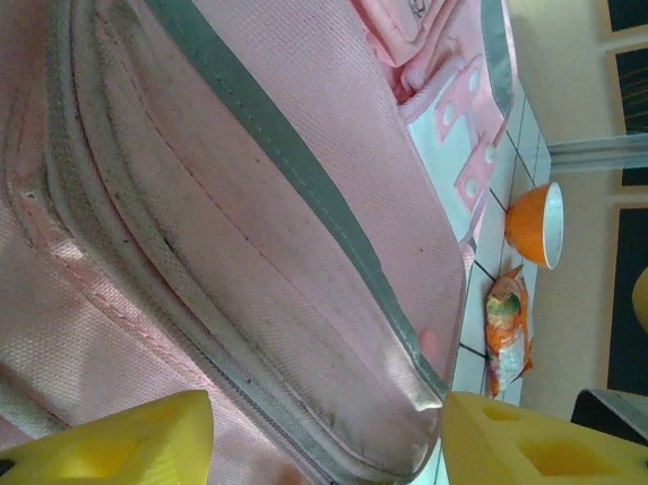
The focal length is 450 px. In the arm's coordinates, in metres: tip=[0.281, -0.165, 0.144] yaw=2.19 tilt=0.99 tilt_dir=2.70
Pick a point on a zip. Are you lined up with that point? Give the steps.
Zip: at (416, 0)
Spot straight below the gripper: (174, 366)
Gap right in the picture ≈ 0.133 m
Gap up in the picture ≈ 0.151 m
Picture right, in the arm's axes = (cos(yaw), sin(yaw)) = (cos(2.19), sin(2.19)) = (-0.580, 0.814)
Picture up, in the arm's axes = (-sin(yaw), cos(yaw)) = (-0.814, -0.580)
Move = gap right × picture right + gap up × picture up = 0.133 × (-0.580, 0.814) + 0.151 × (-0.814, -0.580) = (-0.200, 0.021) m
New position = tip + move = (0.281, -0.165) + (-0.200, 0.021) = (0.081, -0.144) m
Distance to move = √((-0.200)² + 0.021²) = 0.201 m
Lined up (within 0.02 m)? 0.201 ≥ 0.02, so no
